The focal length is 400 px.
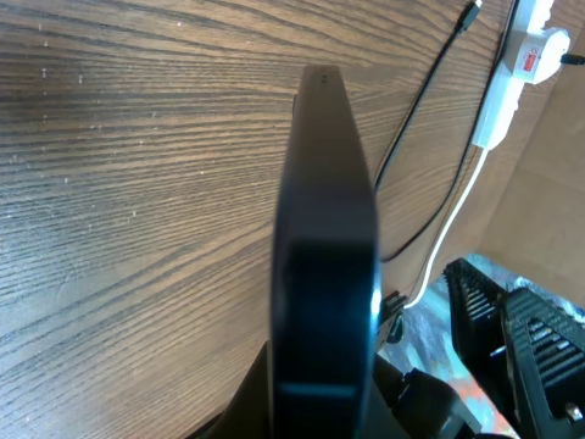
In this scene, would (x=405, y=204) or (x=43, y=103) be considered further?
(x=405, y=204)

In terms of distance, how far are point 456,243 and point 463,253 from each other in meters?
0.100

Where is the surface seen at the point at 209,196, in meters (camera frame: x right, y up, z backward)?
(-0.049, 0.013, -0.234)

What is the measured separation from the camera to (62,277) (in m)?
0.189

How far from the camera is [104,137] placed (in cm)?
17.2

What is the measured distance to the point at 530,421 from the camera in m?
0.195

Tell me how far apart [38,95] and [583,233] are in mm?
890

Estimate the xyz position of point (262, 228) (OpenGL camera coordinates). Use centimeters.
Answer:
(-2.1, -0.6, -28.4)

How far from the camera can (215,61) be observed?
195 mm

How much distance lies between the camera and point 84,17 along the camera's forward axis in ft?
0.481

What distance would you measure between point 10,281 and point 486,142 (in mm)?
527

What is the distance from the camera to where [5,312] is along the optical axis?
0.576ft

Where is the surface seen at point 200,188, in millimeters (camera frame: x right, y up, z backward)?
(-52, 18, -226)

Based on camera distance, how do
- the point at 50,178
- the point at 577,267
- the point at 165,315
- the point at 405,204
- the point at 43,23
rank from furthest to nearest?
the point at 577,267 → the point at 405,204 → the point at 165,315 → the point at 50,178 → the point at 43,23

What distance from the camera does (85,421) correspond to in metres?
0.244

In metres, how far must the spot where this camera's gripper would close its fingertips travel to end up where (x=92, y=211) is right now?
0.134

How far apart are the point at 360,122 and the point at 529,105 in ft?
1.686

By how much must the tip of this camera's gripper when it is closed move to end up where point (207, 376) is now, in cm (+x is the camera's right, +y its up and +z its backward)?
(-6.8, -9.3, -22.6)

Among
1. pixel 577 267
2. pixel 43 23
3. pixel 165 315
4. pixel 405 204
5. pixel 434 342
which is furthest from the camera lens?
pixel 434 342

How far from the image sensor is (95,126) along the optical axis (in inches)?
6.60

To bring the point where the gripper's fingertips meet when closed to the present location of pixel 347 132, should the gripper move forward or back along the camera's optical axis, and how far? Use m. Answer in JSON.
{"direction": "back", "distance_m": 0.022}

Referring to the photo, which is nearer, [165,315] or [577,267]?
[165,315]

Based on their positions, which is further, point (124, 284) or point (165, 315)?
point (165, 315)

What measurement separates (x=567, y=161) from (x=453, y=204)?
0.328 metres

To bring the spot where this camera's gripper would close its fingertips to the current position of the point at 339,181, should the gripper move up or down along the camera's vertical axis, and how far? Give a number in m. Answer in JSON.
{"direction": "up", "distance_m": 0.039}

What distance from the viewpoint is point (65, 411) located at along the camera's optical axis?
22.8cm
